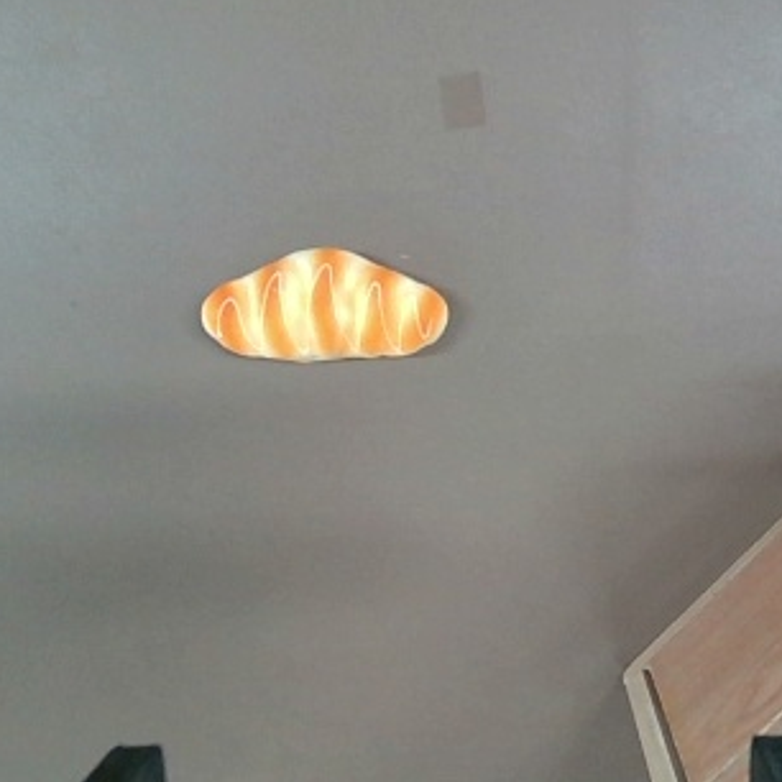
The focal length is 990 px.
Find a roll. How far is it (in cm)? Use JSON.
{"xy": [323, 310], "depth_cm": 53.4}
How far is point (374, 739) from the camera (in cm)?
60.8
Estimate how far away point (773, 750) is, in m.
0.140
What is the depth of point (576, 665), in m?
0.602
